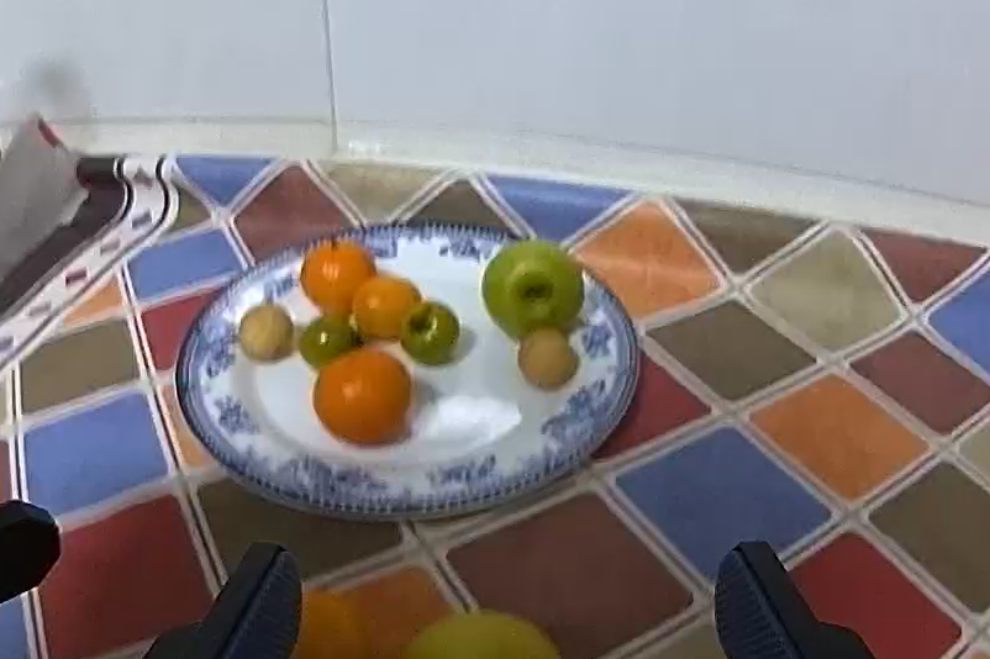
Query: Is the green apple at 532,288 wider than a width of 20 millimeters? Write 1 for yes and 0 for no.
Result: 1
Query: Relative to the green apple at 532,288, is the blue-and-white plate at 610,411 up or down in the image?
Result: Down.
